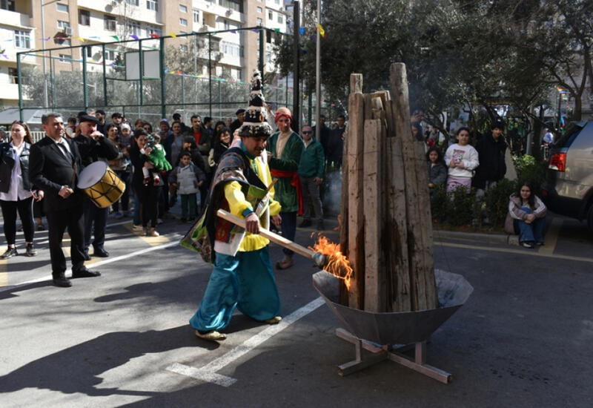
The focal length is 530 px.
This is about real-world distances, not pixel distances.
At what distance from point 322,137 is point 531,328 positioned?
31.6ft

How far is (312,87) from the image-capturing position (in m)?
17.9

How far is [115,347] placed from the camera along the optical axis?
457cm

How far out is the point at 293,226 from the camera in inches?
283

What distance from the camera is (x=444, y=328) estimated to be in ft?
16.2

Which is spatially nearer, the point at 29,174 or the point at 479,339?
the point at 479,339

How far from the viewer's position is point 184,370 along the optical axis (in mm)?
4129

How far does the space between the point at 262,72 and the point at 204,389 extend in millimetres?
10138

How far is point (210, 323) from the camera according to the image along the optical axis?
4637 millimetres

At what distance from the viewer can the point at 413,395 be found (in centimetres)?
369

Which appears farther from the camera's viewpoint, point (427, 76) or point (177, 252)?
point (427, 76)

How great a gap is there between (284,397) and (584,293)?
4.04m

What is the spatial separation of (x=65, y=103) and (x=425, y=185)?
114ft

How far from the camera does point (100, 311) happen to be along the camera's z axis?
215 inches

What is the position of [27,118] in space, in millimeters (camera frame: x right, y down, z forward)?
(-15216, -4848, 30000)

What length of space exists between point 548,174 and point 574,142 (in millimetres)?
740

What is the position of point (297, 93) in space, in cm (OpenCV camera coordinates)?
(3, -248, 1191)

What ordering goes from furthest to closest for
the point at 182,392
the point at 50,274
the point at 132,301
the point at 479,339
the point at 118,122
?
the point at 118,122
the point at 50,274
the point at 132,301
the point at 479,339
the point at 182,392

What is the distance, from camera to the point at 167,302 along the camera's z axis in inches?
227

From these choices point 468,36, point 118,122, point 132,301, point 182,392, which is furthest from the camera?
point 468,36

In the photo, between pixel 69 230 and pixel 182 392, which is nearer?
pixel 182 392

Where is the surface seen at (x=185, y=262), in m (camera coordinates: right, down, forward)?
(-1.56, 0.82, 7.45)

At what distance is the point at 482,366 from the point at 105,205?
198 inches
